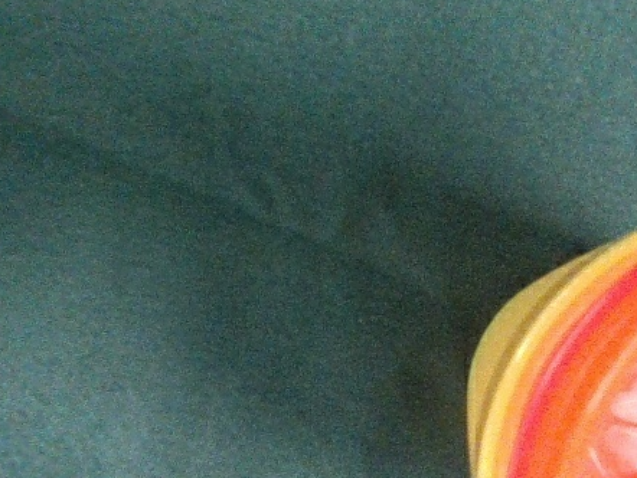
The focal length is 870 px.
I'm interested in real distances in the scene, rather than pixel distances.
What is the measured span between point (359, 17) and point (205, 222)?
56 millimetres

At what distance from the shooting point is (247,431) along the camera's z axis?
0.628 ft

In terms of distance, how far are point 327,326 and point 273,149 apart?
1.61 inches

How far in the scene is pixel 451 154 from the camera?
191mm

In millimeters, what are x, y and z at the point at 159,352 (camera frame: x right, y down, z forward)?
(-35, 25, 192)

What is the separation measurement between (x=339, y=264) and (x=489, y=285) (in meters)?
0.03

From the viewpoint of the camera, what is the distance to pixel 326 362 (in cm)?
19.1

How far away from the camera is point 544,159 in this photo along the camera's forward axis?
7.50 inches

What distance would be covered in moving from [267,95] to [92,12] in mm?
42

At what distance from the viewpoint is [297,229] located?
0.19 meters

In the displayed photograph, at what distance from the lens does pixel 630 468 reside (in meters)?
0.18

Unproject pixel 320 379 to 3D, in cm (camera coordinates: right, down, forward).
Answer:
(0.0, 3.1, 19.1)

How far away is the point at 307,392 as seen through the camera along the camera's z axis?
191mm

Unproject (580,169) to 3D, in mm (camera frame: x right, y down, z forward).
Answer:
(57, -15, 190)

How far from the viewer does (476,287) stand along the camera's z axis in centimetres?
19.0

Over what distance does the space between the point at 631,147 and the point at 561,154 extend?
15 millimetres

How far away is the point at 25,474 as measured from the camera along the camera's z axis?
19.3cm
